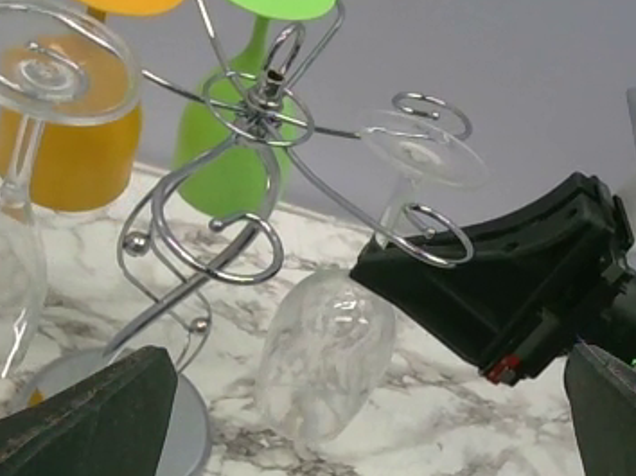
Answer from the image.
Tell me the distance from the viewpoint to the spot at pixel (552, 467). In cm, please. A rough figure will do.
72 centimeters.
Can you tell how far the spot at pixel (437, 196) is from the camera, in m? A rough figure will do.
0.87 meters.
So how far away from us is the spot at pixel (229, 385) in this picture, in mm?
632 millimeters.
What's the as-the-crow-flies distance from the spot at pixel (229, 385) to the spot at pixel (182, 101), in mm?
296 millimeters.
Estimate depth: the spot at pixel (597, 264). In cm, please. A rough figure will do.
31 centimeters.
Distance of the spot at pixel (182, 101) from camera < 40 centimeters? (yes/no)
No.
